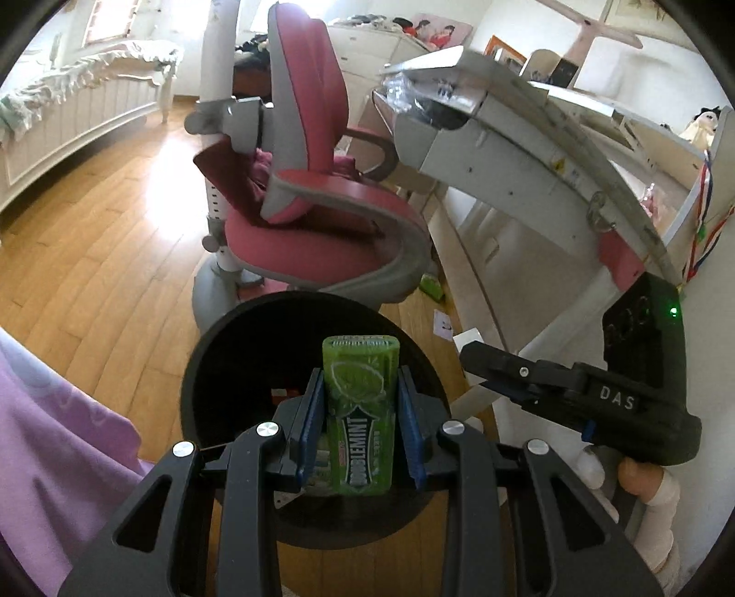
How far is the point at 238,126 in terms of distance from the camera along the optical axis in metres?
0.363

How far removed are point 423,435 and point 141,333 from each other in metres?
0.870

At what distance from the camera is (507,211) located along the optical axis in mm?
323

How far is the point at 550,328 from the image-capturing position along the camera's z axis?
0.425 meters

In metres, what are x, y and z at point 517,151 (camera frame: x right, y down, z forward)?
(0.185, -0.185, 0.262)

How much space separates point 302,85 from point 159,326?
2.457 ft

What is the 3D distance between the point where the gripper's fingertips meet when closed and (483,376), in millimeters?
89

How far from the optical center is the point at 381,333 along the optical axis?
369 mm

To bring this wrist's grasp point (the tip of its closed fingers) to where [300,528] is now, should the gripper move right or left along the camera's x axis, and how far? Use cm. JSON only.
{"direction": "left", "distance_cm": 4.9}

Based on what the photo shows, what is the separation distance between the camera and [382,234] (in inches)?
19.55

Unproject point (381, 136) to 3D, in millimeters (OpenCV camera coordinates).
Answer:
(55, -488, 701)

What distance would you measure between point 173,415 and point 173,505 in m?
0.692

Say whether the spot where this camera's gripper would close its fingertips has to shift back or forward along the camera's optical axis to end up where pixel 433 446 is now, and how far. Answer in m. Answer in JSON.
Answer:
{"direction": "back", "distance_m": 0.055}

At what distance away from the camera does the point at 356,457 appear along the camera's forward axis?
0.106 meters

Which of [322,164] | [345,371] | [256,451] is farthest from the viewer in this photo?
[322,164]

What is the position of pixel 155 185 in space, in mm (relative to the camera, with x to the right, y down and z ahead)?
(-1065, -634, 1079)

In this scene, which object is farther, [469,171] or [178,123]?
[178,123]

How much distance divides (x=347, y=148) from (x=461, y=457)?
97.1cm

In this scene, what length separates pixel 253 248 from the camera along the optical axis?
1.560 ft

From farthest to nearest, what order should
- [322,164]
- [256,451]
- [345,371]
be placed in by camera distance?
[322,164]
[345,371]
[256,451]

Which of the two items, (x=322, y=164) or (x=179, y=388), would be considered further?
(x=179, y=388)

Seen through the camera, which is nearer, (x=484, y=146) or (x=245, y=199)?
(x=484, y=146)

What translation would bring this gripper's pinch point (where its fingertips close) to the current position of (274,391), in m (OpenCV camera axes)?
(-0.152, 0.111, 0.331)

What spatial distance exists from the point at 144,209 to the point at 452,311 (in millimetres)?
1483

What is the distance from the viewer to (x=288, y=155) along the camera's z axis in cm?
35.2

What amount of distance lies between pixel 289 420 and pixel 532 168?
367 mm

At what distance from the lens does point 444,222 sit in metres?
1.126
